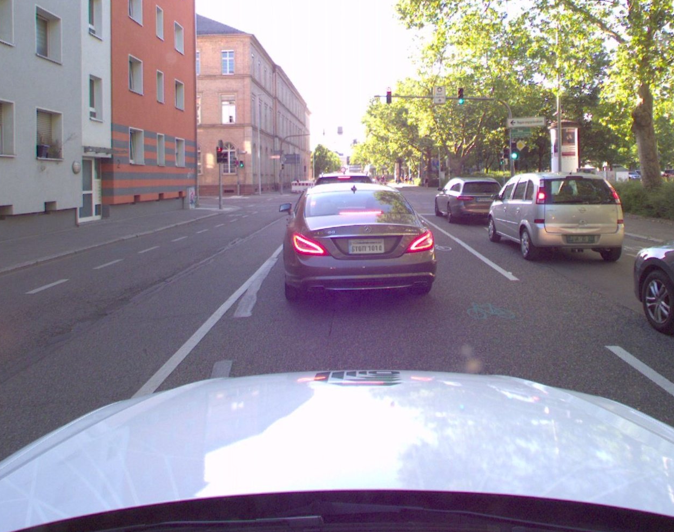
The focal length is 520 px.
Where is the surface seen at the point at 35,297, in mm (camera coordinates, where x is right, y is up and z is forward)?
(-4076, -363, 7343)

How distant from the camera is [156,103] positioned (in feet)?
71.0

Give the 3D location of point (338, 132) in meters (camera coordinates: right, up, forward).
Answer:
(0.03, 12.18, 46.74)

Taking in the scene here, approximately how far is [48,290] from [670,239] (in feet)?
26.3

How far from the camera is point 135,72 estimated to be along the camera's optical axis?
20074 mm

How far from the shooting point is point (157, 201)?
22803mm

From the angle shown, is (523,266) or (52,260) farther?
(52,260)

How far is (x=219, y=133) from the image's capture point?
43.6 m

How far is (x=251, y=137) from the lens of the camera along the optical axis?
43656 mm

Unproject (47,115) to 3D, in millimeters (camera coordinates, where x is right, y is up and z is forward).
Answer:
(-8317, 4282, 14631)

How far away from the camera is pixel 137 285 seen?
8.05m

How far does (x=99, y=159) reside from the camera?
18144mm

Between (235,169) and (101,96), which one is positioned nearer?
(101,96)

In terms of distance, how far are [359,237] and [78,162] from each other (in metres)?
13.2

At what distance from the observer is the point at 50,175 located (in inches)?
572

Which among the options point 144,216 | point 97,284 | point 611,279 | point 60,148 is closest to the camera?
point 611,279

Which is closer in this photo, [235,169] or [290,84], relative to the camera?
[235,169]

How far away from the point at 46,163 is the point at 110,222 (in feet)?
14.2

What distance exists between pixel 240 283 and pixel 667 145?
197ft

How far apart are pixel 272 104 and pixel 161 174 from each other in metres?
34.2

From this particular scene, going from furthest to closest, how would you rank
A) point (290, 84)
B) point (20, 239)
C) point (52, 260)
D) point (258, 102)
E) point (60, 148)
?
1. point (290, 84)
2. point (258, 102)
3. point (60, 148)
4. point (20, 239)
5. point (52, 260)

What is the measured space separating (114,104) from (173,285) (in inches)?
502

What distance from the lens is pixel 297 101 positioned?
242ft
